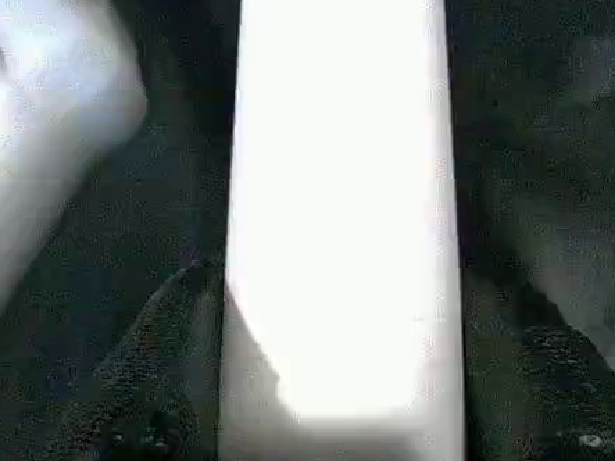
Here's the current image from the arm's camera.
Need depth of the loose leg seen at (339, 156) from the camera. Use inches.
around 3.7 inches

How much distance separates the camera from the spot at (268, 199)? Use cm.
around 9.2 centimeters

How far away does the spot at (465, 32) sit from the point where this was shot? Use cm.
around 22.8 centimeters

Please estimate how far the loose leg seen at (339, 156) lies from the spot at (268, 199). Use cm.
around 1.4 centimeters

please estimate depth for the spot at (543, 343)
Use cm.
around 7.5 centimeters

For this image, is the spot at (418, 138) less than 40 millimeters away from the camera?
nope

